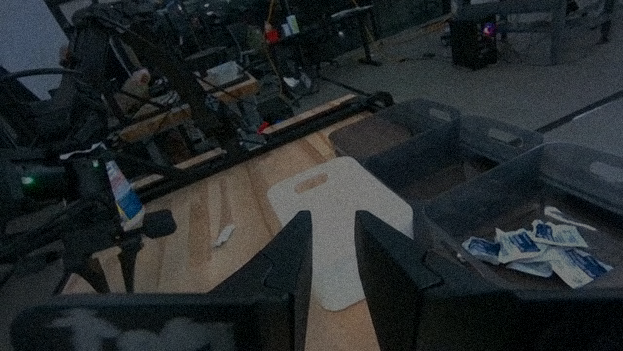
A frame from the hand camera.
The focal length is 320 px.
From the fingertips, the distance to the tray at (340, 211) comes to 355 mm.
